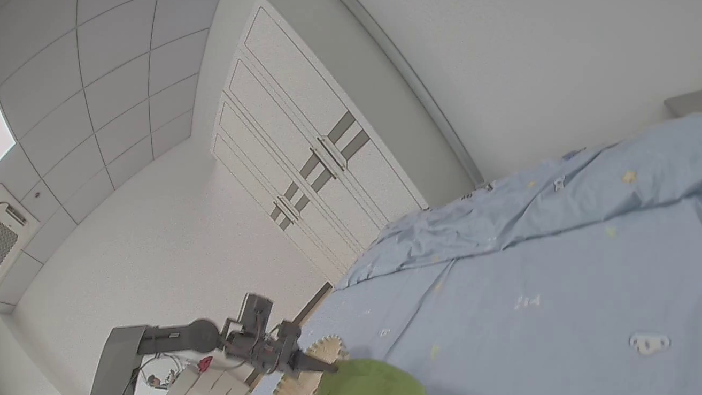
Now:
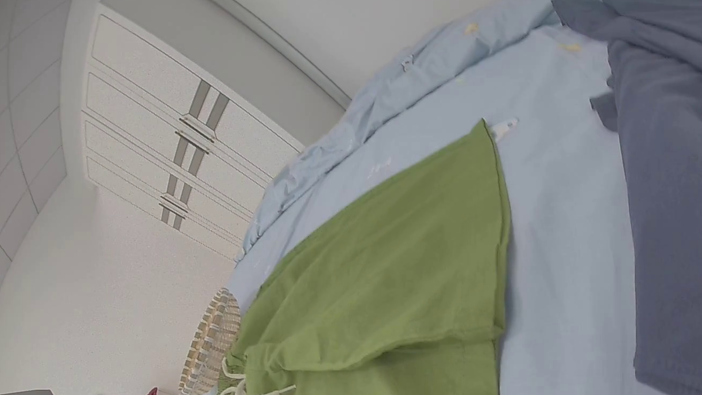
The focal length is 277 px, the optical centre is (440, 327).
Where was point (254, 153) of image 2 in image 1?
[379, 195]
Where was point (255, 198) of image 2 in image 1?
[366, 232]
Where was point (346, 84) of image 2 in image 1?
[476, 153]
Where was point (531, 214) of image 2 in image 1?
out of view
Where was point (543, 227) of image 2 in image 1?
out of view
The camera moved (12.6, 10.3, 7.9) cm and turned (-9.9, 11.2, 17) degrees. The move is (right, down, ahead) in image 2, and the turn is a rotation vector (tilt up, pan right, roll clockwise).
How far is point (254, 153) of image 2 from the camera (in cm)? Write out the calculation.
In image 1: (379, 195)
Lens distortion: too large to triangulate
Estimated depth ≈ 113.7 cm
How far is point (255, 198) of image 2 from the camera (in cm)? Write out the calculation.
In image 1: (366, 232)
Lens distortion: too large to triangulate
Estimated depth ≈ 143.1 cm
